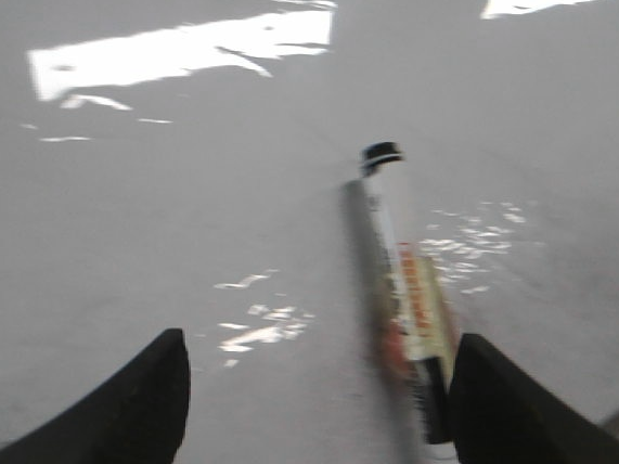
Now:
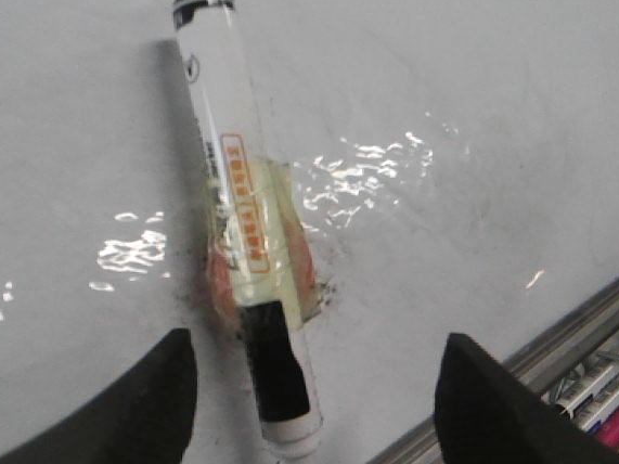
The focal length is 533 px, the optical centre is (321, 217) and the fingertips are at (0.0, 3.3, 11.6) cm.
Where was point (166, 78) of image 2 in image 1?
[353, 207]
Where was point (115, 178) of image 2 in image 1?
[323, 277]
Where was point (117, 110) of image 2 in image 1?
[325, 231]
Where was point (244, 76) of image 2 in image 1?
[411, 203]
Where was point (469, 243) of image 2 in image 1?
[581, 310]
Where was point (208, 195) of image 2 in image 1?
[384, 284]
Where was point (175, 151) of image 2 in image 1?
[359, 255]
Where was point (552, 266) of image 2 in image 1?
out of view
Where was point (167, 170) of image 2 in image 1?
[354, 269]
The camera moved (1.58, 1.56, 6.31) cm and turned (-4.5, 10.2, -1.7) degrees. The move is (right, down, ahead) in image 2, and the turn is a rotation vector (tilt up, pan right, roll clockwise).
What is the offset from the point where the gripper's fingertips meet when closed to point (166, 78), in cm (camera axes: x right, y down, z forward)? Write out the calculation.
In image 1: (353, 207)
Lens distortion: small
Without the rotation = (353, 207) rotated by (4.5, -10.2, 1.7) degrees = (259, 164)
Parallax in x = 259 − 166 = 93 px
Pixels from centre = 259 − 321 = -62 px
Depth = (focal length × move right − pixels from centre × move ahead) / parallax = (533 × 1.58 − (-62) × 6.31) / 93 = (842.14 − (-391.22)) / 93 = 1233.36 / 93 = 13.3 cm
Right of the camera = (x − centre x) × depth / focal length = (166 − 321) × 13.3 / 533 = -3.9 cm
Down from the camera = (y − centre y) × depth / focal length = (78 − 217) × 13.3 / 533 = -3.5 cm
Offset = (right, down, depth) − fingertips = (-3.9, -3.5, 13.3) − (0.0, 3.3, 11.6) = (-3.9, -6.8, 1.7) cm
Is that point where the fingertips would close? no
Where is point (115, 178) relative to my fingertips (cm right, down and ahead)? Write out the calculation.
In image 1: (323, 277)
Lens distortion: small
Without the rotation = (323, 277) rotated by (4.5, -10.2, 1.7) degrees = (226, 234)
Parallax in x = 226 − 115 = 111 px
Pixels from centre = 226 − 321 = -95 px
Depth = (focal length × move right − pixels from centre × move ahead) / parallax = (533 × 1.58 − (-95) × 6.31) / 111 = (842.14 − (-599.45)) / 111 = 1441.59 / 111 = 13.0 cm
Right of the camera = (x − centre x) × depth / focal length = (115 − 321) × 13.0 / 533 = -5.0 cm
Down from the camera = (y − centre y) × depth / focal length = (178 − 217) × 13.0 / 533 = -1.0 cm
Offset = (right, down, depth) − fingertips = (-5.0, -1.0, 13.0) − (0.0, 3.3, 11.6) = (-5.0, -4.3, 1.4) cm
Is that point where the fingertips would close? no
